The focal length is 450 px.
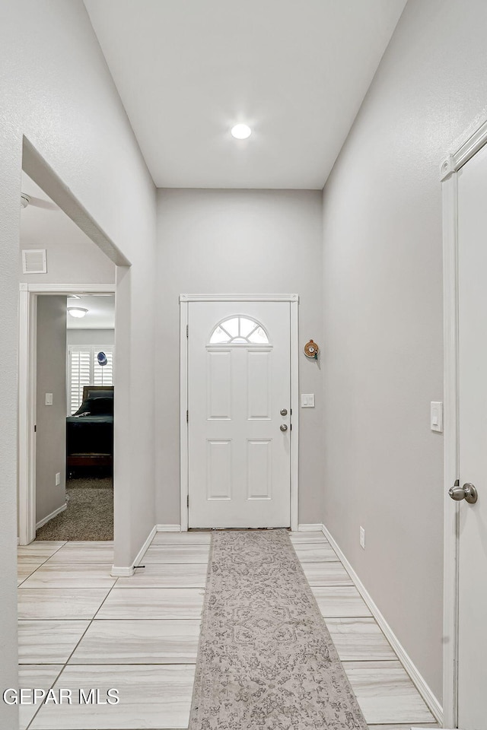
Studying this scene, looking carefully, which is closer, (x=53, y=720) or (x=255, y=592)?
(x=53, y=720)

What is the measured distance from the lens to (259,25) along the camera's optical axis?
2113 millimetres

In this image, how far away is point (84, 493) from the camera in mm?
5254

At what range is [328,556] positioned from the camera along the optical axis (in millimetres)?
3230

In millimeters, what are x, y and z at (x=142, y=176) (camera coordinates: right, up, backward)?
(-739, 1380, -3305)

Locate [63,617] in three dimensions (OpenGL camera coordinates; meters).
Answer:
(-0.95, -1.34, -2.39)

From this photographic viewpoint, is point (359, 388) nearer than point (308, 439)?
Yes

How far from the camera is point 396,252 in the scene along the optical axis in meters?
2.14

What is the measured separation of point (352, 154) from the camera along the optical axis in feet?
9.55

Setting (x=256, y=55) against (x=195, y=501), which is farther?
(x=195, y=501)

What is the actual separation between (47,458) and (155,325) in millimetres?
1711

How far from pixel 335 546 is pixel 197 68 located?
10.5 ft

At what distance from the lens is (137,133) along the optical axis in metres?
3.03

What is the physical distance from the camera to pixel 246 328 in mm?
3873

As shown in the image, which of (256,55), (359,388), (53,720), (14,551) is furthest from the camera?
(359,388)

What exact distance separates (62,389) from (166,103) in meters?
2.99

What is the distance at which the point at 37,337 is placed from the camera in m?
4.11

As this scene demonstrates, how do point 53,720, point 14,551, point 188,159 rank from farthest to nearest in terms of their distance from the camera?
point 188,159, point 53,720, point 14,551

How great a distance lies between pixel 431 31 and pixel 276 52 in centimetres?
84

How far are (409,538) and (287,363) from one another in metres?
2.08

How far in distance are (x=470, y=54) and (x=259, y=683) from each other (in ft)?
7.92

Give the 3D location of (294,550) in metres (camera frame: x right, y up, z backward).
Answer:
(0.38, -1.38, -3.35)

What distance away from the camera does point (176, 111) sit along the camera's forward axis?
2777 millimetres
